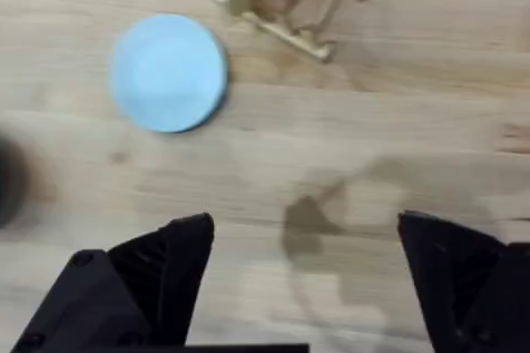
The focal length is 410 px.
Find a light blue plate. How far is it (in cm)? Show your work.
Pixel: (168, 65)
Edges: (110, 73), (226, 73)
Size in pixels = 226 - 110 = 116 px
Real size ≈ 11.7 cm
Distance = focal length · real size / size in pixels = 410 · 11.7 / 116 = 41.4 cm
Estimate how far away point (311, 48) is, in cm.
37.0
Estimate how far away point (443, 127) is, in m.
0.37
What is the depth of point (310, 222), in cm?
38.7
